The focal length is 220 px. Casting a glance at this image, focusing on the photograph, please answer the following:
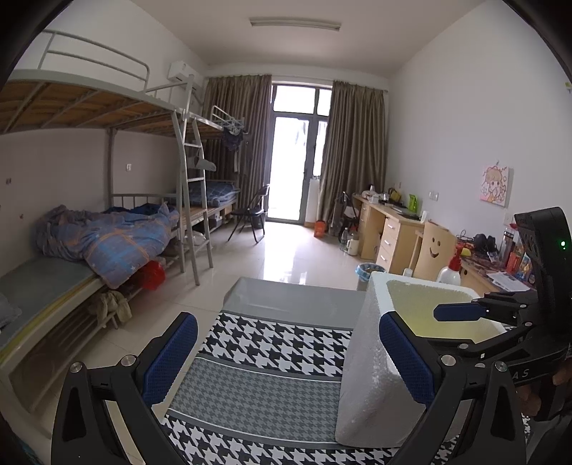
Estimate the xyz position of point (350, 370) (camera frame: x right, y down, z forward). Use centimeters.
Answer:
(8.1, 15.9, 24.9)

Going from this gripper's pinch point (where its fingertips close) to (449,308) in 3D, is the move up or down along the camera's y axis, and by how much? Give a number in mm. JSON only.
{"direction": "down", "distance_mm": 25}

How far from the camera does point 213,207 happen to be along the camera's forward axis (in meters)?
2.777

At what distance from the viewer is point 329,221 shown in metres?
3.603

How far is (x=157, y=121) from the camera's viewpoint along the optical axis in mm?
1573

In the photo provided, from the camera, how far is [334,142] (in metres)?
3.333

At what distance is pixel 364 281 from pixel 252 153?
2.800m

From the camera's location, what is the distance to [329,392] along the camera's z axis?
0.852 ft

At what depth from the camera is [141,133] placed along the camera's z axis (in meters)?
1.994

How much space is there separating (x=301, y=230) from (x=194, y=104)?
9.740 feet

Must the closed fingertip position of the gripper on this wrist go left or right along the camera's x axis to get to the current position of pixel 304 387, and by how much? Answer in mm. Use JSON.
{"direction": "right", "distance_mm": 23}

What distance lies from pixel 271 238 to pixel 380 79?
354.8 cm

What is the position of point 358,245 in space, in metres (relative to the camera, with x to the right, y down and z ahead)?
(0.927, -0.051, 2.807)

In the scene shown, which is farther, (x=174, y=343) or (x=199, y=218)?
(x=199, y=218)

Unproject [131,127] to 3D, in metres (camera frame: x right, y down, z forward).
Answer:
(-1.671, -1.290, 1.631)

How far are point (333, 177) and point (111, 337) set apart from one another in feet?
11.856

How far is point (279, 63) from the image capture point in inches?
114.72

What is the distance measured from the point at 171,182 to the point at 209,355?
3.392m

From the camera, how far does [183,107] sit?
56.00 inches

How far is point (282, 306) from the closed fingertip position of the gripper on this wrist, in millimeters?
339

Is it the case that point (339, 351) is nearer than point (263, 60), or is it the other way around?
point (339, 351)

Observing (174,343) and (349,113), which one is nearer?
(174,343)

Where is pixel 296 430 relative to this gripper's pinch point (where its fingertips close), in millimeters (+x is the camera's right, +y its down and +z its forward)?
(11, 185, 70)

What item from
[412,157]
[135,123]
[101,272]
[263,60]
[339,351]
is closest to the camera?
[339,351]

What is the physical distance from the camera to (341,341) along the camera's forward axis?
1.204ft

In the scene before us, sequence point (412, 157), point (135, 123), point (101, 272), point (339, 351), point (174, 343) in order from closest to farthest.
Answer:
1. point (174, 343)
2. point (339, 351)
3. point (101, 272)
4. point (135, 123)
5. point (412, 157)

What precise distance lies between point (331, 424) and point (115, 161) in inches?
105.70
